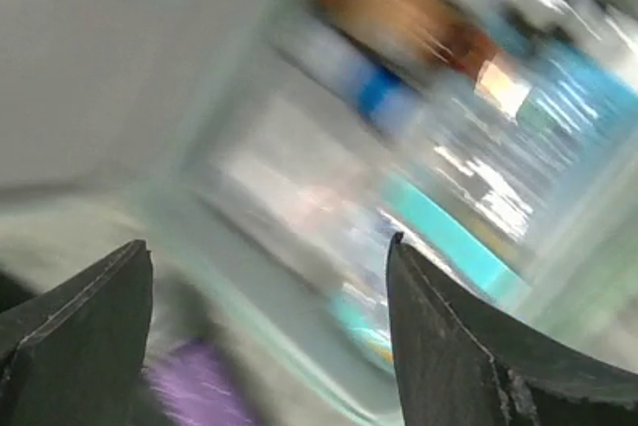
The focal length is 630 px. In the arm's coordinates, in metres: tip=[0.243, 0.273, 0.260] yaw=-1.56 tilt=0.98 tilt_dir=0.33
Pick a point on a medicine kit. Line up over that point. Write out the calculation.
Medicine kit: at (315, 36)
Spot straight below the gripper: (454, 224)
Error right in the picture ≈ -0.085 m
Error up in the picture ≈ 0.114 m
Picture right, in the arm's axes = (cos(yaw), sin(yaw)) = (cos(-1.56), sin(-1.56)) = (0.011, -1.000)
Picture up, in the arm's axes = (-sin(yaw), cos(yaw)) = (1.000, 0.011)
Move = error right · picture right + error up · picture up = -0.085 · (0.011, -1.000) + 0.114 · (1.000, 0.011) = (0.113, 0.086) m
New position = tip + move = (0.243, 0.273) + (0.113, 0.086) = (0.356, 0.359) m
Distance to move = √(0.113² + 0.086²) = 0.142 m
Already lined up (within 0.02 m)? 0.142 ≥ 0.02, so no
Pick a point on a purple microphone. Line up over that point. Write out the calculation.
Purple microphone: at (187, 373)
Spot straight below the gripper: (454, 224)
Error right in the picture ≈ -0.170 m
Error up in the picture ≈ -0.098 m
Picture right, in the arm's axes = (cos(yaw), sin(yaw)) = (cos(-1.56), sin(-1.56)) = (0.011, -1.000)
Picture up, in the arm's axes = (-sin(yaw), cos(yaw)) = (1.000, 0.011)
Move = error right · picture right + error up · picture up = -0.170 · (0.011, -1.000) + (-0.098) · (1.000, 0.011) = (-0.100, 0.169) m
New position = tip + move = (0.243, 0.273) + (-0.100, 0.169) = (0.143, 0.442) m
Distance to move = √((-0.100)² + 0.169²) = 0.196 m
Already lined up (within 0.02 m)? 0.196 ≥ 0.02, so no
